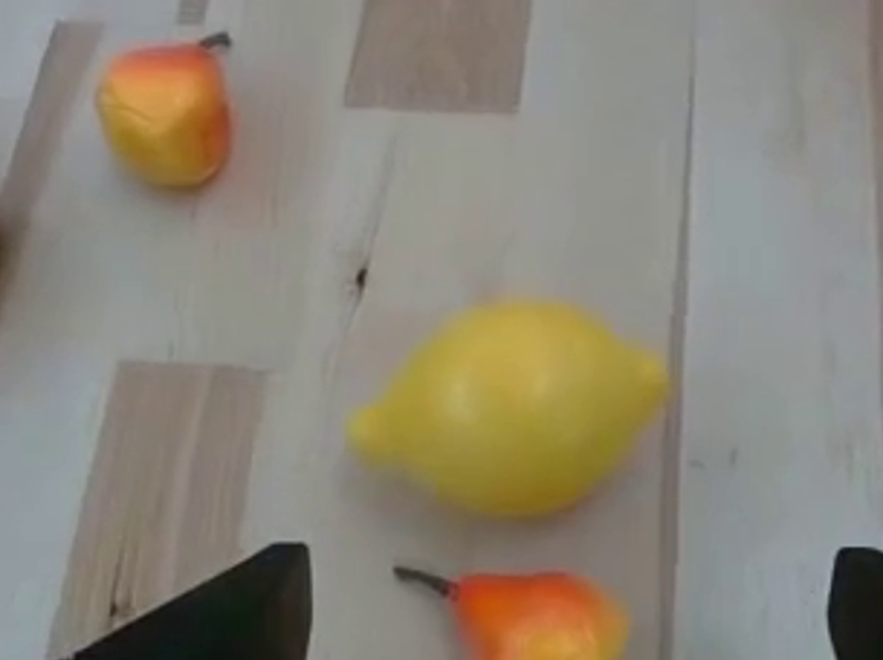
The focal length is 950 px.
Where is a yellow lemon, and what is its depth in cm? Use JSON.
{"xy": [519, 403], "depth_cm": 17.6}
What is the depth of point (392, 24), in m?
0.25
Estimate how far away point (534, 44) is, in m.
0.25
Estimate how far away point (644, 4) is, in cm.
24.8
